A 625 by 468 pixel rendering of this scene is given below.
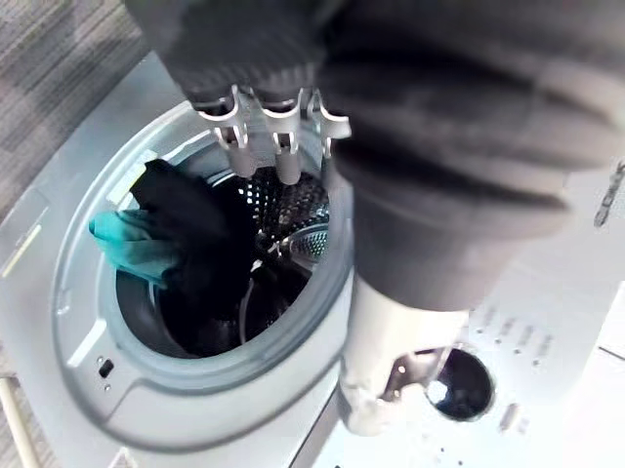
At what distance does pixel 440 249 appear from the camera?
0.201 feet

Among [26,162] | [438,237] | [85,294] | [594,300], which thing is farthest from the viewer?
[26,162]

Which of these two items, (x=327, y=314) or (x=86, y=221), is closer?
(x=327, y=314)

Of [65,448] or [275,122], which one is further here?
[65,448]

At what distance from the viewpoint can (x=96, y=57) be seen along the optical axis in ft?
1.691

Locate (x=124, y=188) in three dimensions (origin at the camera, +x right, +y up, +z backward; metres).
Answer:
(-0.279, 0.078, -0.421)

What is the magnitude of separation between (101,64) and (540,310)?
731 millimetres

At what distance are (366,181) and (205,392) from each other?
268 mm

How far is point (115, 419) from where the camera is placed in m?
0.271

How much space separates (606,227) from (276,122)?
0.788 feet

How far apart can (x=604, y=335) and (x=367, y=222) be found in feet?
0.700

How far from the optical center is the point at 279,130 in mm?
152

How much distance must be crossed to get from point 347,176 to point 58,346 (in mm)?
423

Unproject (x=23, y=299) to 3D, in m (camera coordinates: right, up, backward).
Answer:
(-0.391, -0.075, -0.386)

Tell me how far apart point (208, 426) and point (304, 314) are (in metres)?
0.119

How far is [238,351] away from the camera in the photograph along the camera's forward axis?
10.63 inches

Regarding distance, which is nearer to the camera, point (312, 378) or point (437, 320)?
point (437, 320)

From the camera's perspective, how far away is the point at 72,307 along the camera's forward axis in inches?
13.85

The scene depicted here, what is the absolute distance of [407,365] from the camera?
0.084m

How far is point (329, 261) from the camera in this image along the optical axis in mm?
279

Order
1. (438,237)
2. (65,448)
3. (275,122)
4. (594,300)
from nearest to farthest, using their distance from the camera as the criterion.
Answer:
(438,237)
(275,122)
(594,300)
(65,448)

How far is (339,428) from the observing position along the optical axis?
208 millimetres

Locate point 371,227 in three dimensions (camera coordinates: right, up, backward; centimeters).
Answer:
(1.2, 0.4, -6.8)
